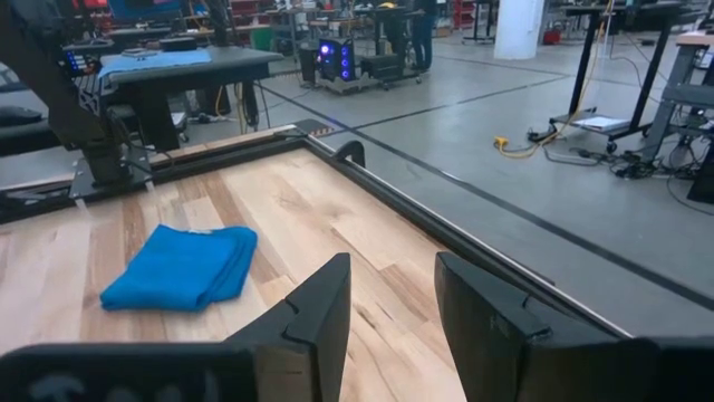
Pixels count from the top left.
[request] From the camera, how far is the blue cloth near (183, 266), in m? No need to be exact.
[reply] 0.4
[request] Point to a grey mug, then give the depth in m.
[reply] Can't see any grey mug
